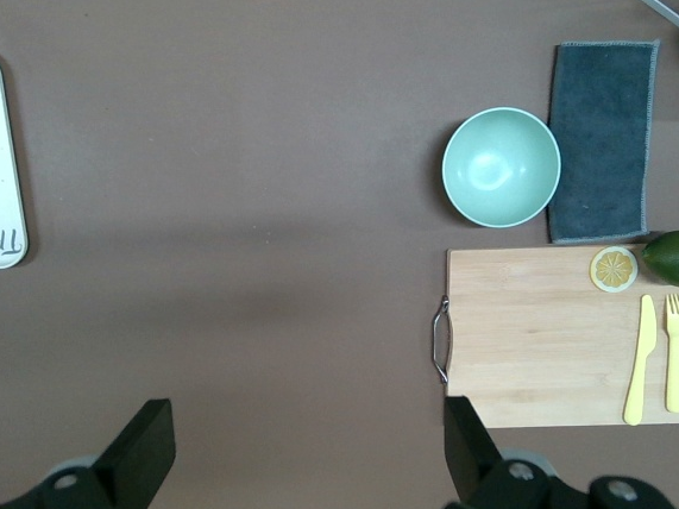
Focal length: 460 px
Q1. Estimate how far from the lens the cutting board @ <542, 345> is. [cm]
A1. 58.3 cm.

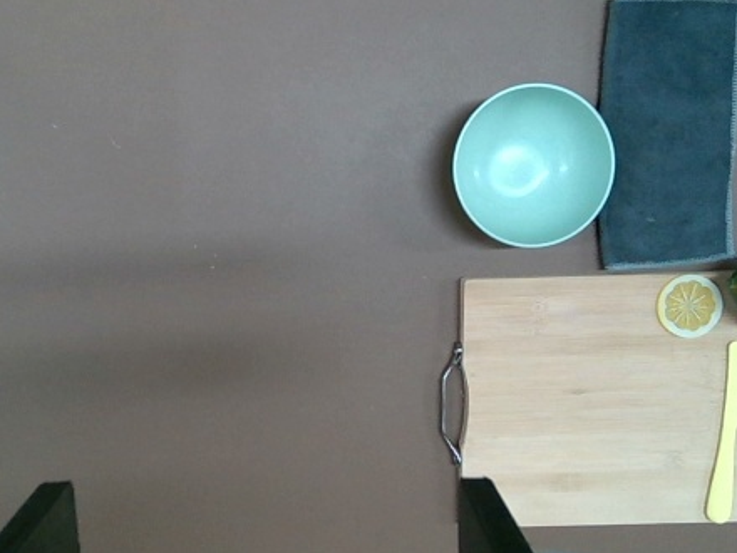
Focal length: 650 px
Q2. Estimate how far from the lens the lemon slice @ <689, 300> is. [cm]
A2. 58.1 cm.

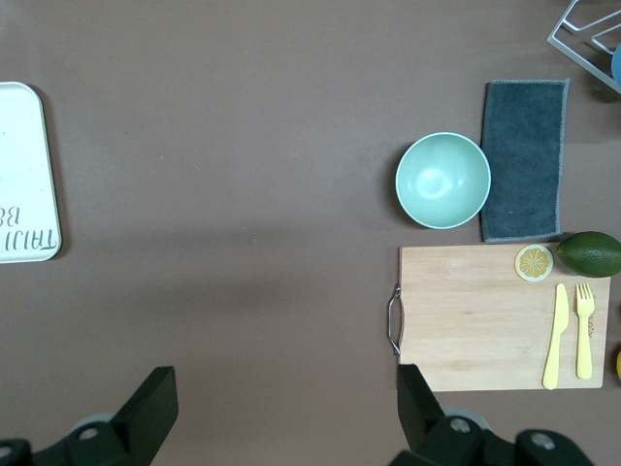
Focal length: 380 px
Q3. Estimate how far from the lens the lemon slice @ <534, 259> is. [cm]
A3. 57.4 cm.

